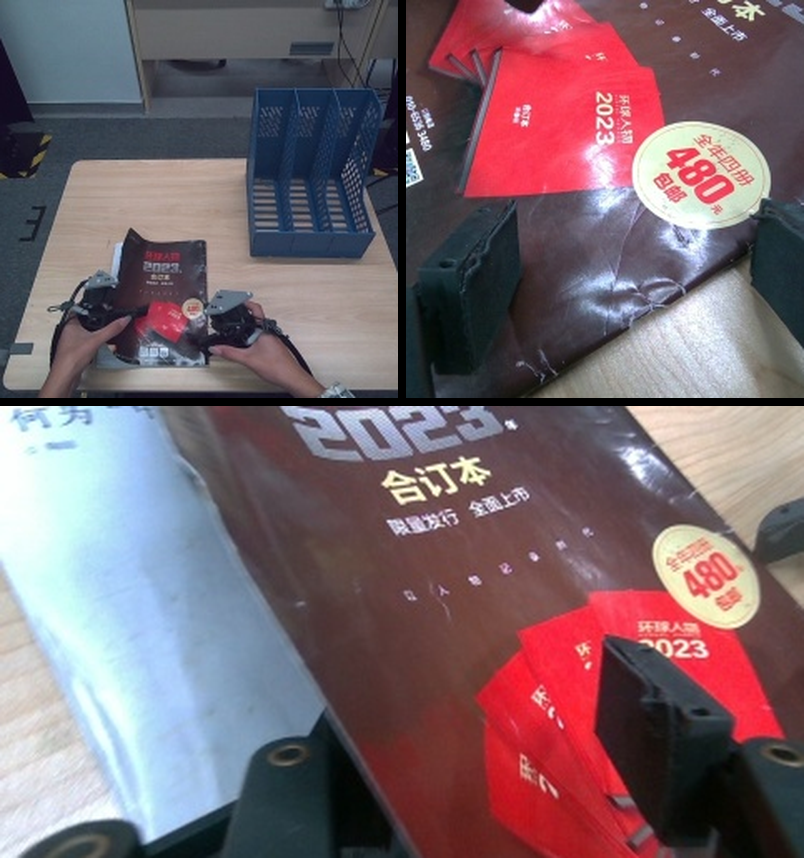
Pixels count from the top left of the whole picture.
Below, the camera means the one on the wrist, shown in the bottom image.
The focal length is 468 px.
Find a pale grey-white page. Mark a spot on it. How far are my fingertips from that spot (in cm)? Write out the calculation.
Where the fingertips would meet: pixel (496, 679), depth ≈ 11.4 cm
Pale grey-white page: pixel (129, 625), depth ≈ 11.2 cm
Ahead = object depth − fingertip depth = 11.2 − 11.4 = -0.2 cm
Right of the fingertips ≈ -8.8 cm
Down from the fingertips ≈ -1.3 cm
Total distance = √(ahead² + right² + down²) = √((-0.2)² + (-8.8)² + (-1.3)²) = 8.9 cm
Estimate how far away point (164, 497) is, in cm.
11.3
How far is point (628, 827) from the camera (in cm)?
9.7
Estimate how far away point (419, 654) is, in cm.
10.6
